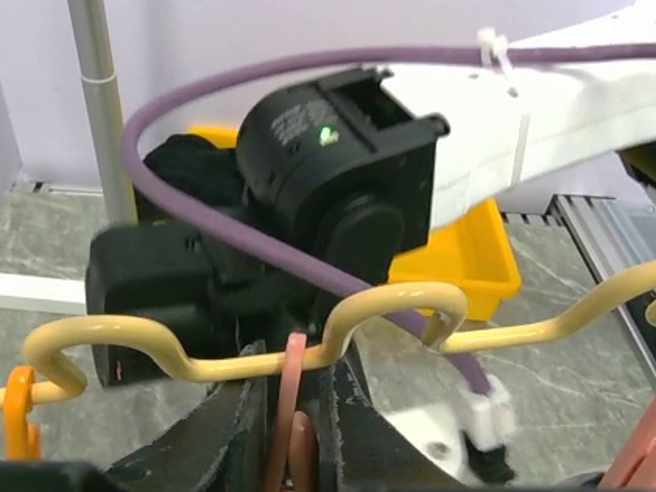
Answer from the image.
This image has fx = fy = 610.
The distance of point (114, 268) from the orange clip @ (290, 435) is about 14.7 cm.
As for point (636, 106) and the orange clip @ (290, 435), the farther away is point (636, 106).
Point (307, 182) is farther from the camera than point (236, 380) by 11.3 cm.
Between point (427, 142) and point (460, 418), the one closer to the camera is point (460, 418).
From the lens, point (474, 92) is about 26.2 cm away.
